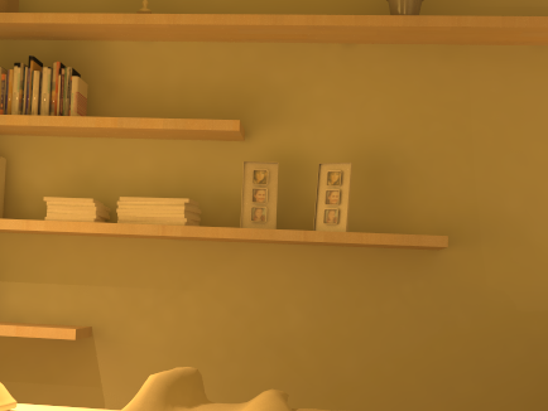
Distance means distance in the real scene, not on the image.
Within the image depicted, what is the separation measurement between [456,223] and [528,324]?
0.46m

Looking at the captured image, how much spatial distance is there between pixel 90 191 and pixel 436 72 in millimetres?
1437

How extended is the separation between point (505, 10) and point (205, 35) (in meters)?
1.16

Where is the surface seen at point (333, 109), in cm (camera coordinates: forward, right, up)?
(445, 23, 38)

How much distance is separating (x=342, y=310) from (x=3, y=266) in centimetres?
136

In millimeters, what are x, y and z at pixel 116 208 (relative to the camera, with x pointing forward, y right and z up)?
(4224, -596, -12)

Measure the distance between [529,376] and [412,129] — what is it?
1023 millimetres

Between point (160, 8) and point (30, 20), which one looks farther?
point (160, 8)

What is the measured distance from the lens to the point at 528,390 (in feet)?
14.2

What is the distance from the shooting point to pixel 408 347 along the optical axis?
4.36 meters

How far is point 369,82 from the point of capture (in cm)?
445

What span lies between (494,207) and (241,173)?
97 cm

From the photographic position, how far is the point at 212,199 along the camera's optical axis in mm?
4438

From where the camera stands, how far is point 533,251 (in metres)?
4.38

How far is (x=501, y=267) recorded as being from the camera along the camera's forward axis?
4373 millimetres

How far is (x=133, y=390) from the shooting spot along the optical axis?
439cm

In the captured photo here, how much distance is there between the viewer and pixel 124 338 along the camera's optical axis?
4.41 metres

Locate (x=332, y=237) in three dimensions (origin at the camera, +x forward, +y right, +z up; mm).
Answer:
(4106, 208, -115)

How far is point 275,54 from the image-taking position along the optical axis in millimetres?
4472
